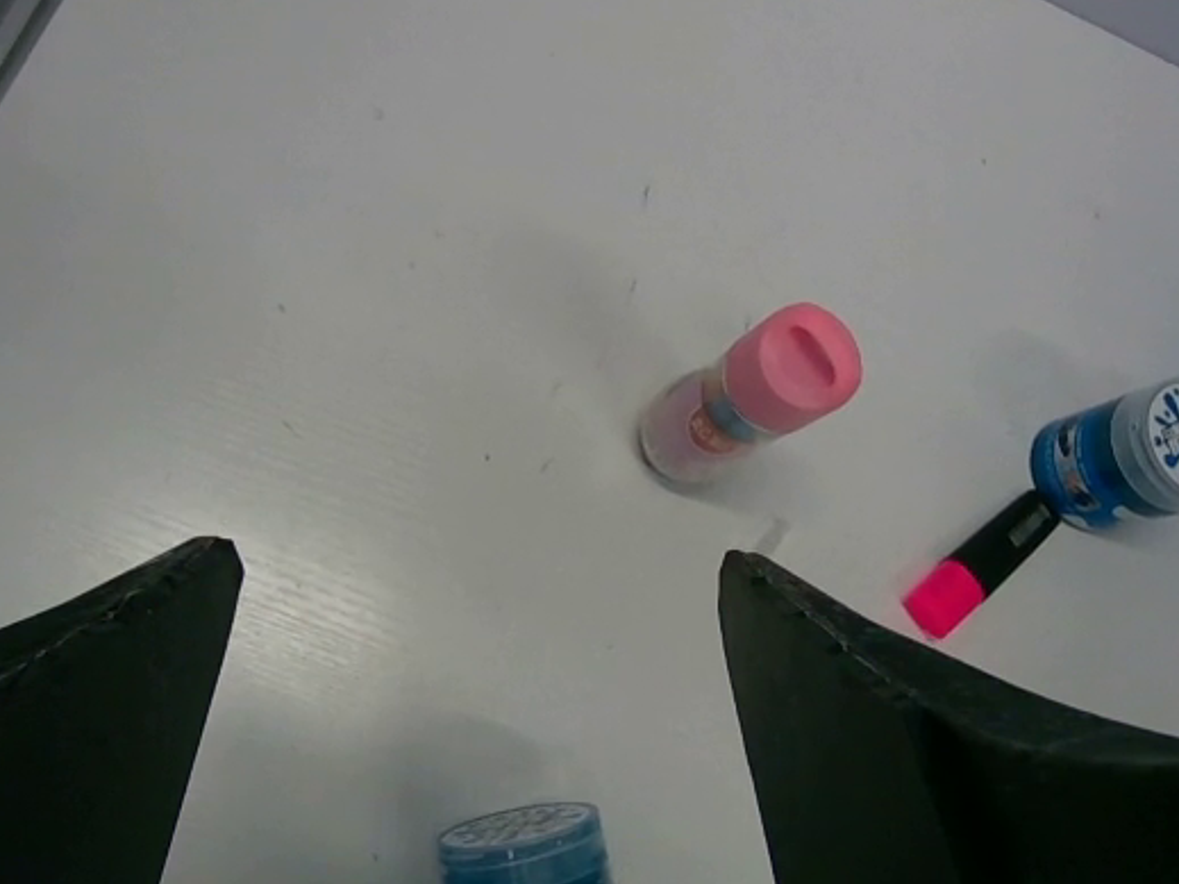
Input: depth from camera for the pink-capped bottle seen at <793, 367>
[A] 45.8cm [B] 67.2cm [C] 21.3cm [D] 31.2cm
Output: D
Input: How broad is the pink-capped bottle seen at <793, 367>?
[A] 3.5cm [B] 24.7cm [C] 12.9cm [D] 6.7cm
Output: A
